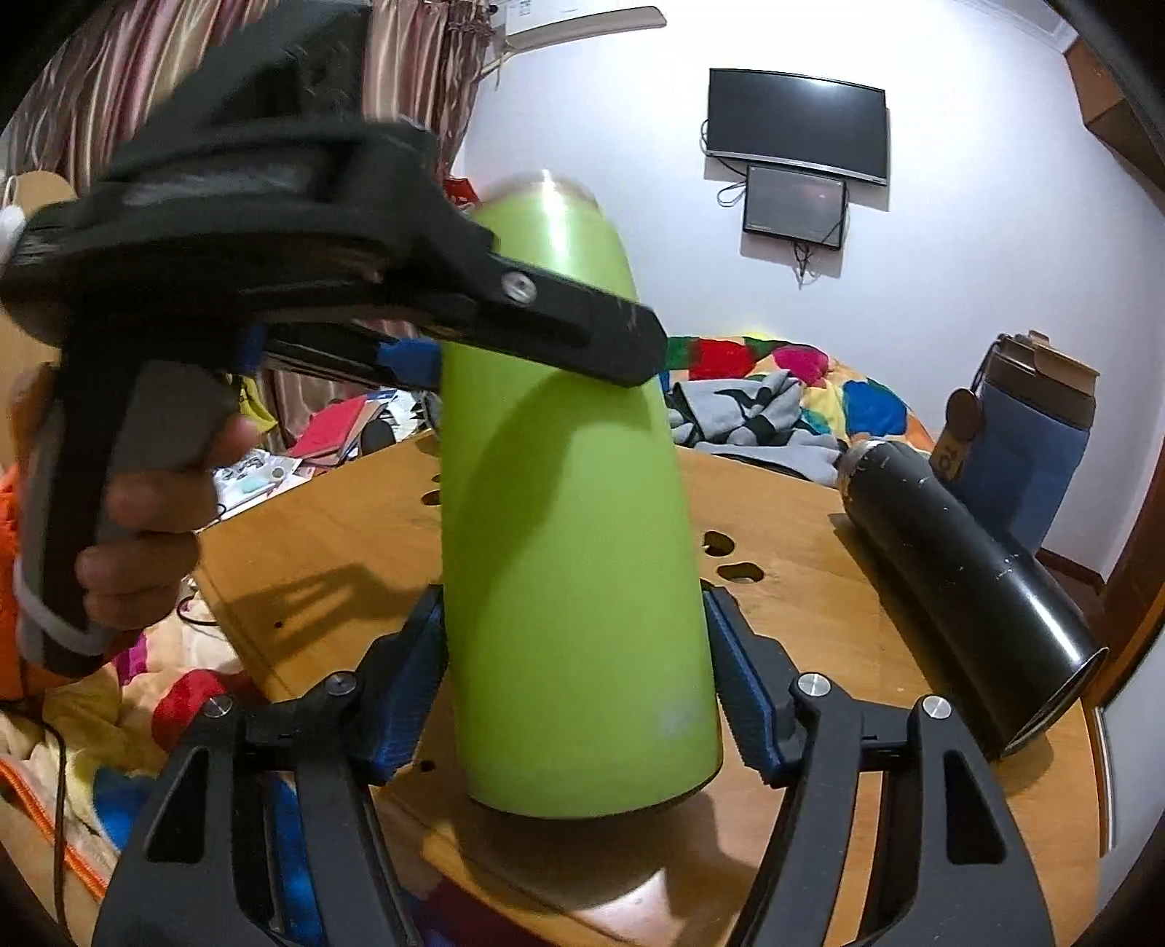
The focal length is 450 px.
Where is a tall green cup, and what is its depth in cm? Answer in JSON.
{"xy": [580, 662], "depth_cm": 7.6}
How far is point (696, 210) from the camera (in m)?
1.596
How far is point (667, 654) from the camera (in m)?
0.080
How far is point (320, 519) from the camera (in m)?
0.242
